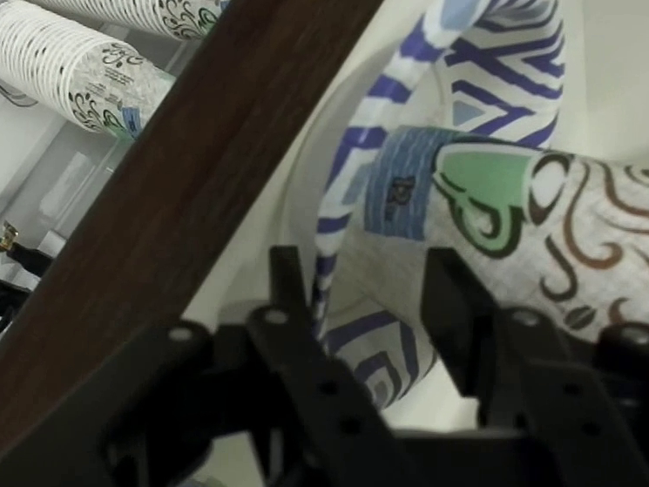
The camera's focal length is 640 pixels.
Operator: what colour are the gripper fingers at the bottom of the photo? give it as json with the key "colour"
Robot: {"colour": "black"}
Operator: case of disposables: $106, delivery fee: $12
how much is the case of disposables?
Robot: it's $106
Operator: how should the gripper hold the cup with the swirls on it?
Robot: grip it gently so the thin sides don't get crushed.
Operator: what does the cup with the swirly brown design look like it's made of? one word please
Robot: paper
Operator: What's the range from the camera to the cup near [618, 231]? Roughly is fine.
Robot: The cup near [618, 231] appears at a camera distance of 0.16 m.
